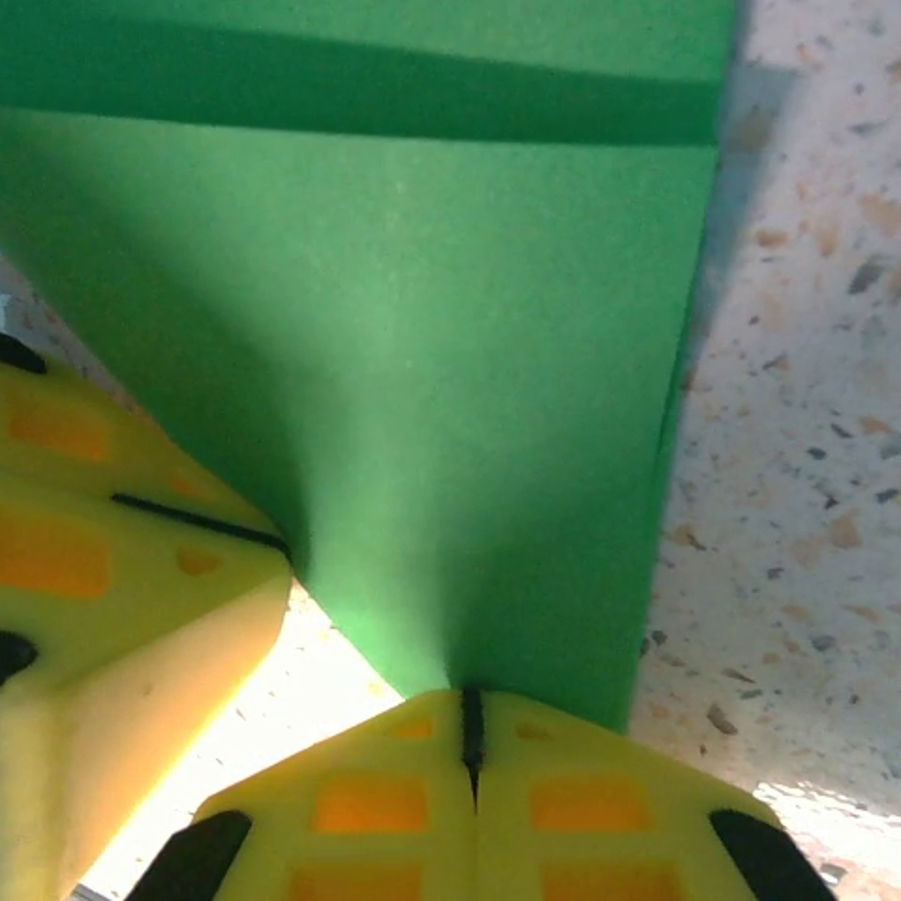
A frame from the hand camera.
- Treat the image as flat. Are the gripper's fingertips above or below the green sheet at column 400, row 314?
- below
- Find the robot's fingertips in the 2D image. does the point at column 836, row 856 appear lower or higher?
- lower
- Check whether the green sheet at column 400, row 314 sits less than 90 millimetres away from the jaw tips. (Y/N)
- Y
